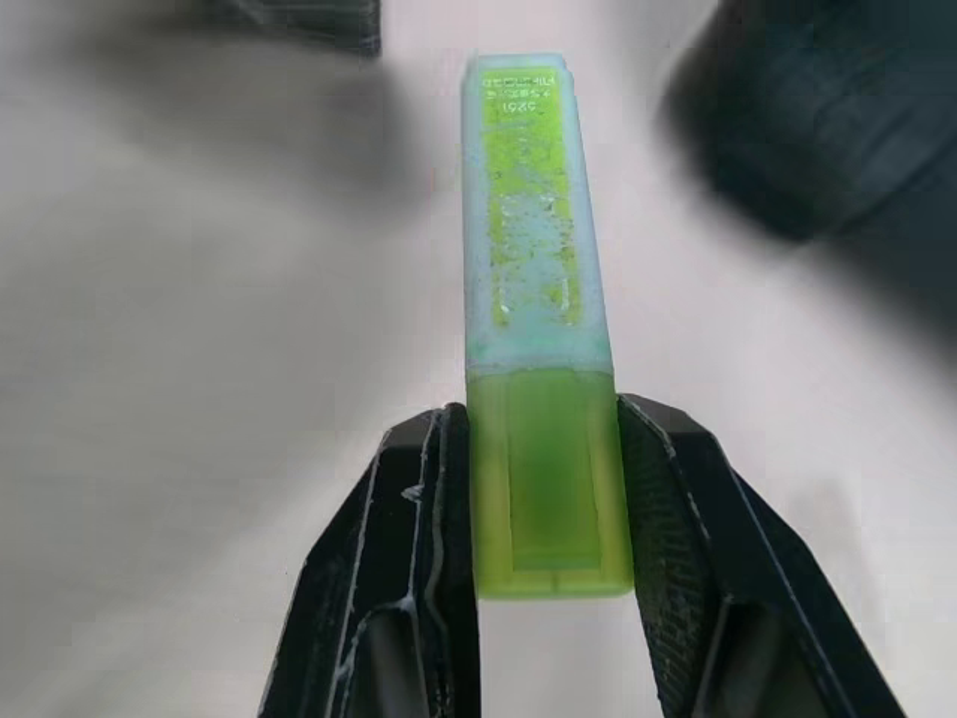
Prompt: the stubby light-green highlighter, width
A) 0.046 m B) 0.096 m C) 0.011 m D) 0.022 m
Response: D) 0.022 m

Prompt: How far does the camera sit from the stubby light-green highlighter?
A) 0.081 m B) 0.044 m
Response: A) 0.081 m

